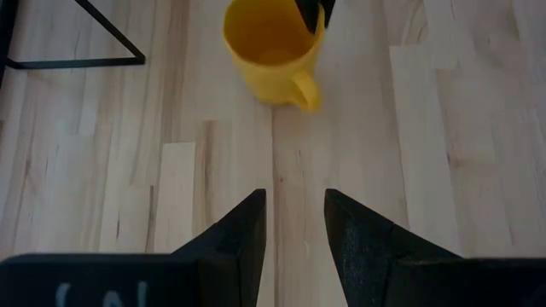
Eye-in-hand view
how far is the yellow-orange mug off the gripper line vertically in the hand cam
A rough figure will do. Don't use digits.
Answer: up sixty-eight millimetres
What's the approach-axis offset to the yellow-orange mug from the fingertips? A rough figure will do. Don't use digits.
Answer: two hundred four millimetres
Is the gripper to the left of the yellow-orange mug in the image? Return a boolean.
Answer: false
